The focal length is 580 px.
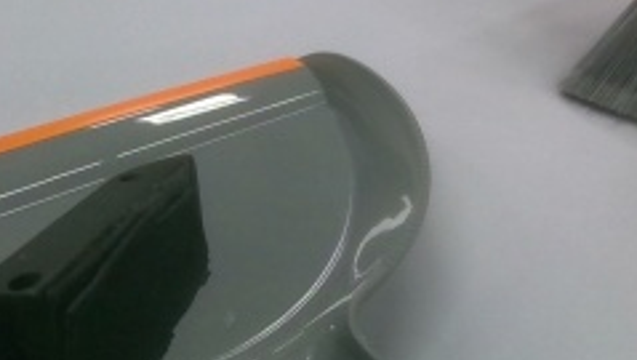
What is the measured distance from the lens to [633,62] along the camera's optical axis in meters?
0.243

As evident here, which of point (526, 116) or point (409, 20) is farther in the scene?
point (409, 20)

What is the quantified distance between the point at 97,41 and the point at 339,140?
0.439ft

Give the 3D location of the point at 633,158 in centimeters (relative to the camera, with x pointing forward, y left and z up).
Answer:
(23.0, -13.4, 0.9)

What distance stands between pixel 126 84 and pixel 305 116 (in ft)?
0.264

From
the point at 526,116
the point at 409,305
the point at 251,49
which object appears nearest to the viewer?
the point at 409,305

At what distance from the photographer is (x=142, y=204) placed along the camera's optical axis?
8.3 centimetres

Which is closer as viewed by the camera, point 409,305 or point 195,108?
point 409,305

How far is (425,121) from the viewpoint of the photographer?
0.815ft

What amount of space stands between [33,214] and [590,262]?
0.187 metres

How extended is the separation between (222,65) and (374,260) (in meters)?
0.132

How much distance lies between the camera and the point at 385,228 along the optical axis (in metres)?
0.201

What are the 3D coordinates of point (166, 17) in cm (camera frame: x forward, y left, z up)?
(30.7, 7.7, 8.4)

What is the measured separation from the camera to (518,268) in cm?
19.0

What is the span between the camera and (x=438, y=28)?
1.014 feet

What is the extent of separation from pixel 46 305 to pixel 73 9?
280 mm

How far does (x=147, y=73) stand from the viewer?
0.883 feet

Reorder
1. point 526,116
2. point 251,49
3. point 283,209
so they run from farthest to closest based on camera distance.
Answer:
point 251,49
point 526,116
point 283,209

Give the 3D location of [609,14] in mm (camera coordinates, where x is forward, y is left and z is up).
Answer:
(327, -178, 101)

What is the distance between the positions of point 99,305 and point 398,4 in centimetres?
28.9

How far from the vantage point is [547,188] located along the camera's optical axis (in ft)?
0.715

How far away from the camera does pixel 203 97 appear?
25.0 cm

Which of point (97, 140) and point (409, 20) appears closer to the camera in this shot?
point (97, 140)
